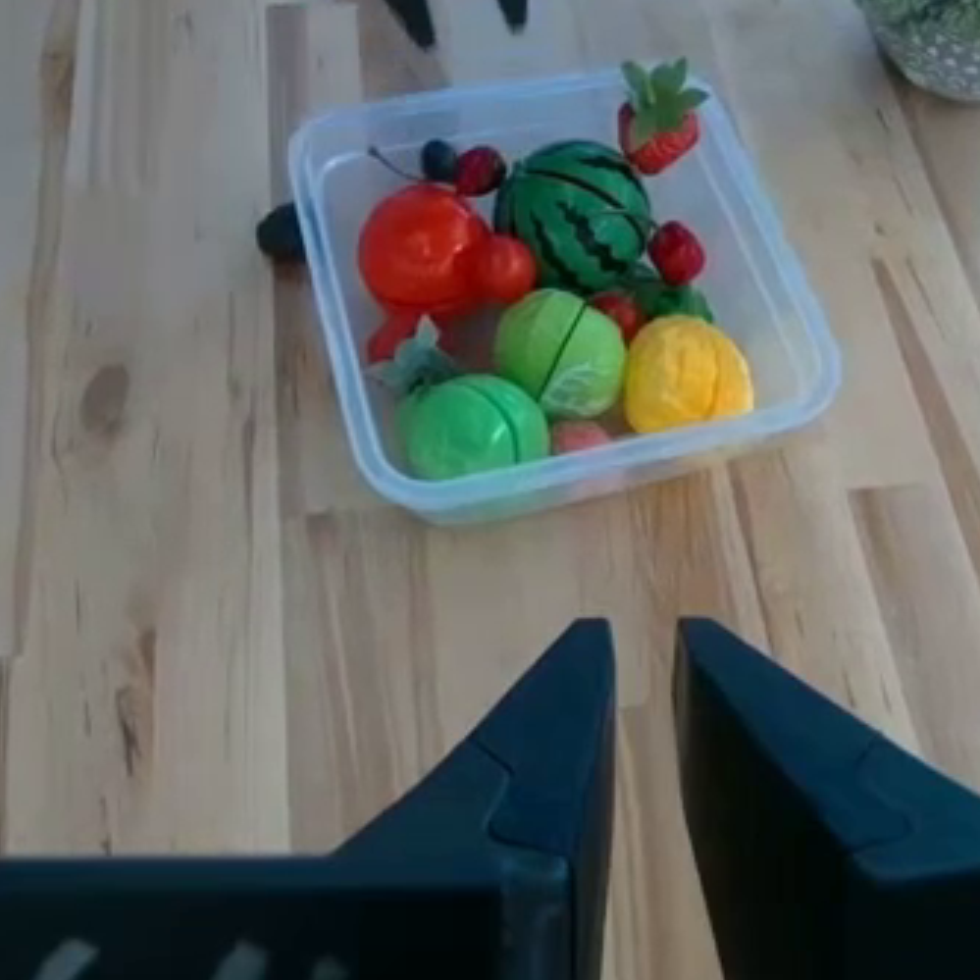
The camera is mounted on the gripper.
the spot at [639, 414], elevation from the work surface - 31 mm
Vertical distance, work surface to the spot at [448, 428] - 40 mm
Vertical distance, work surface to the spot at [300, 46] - 0 mm
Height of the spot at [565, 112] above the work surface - 66 mm
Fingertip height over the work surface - 247 mm
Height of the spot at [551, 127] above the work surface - 62 mm
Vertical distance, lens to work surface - 352 mm
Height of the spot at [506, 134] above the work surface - 61 mm
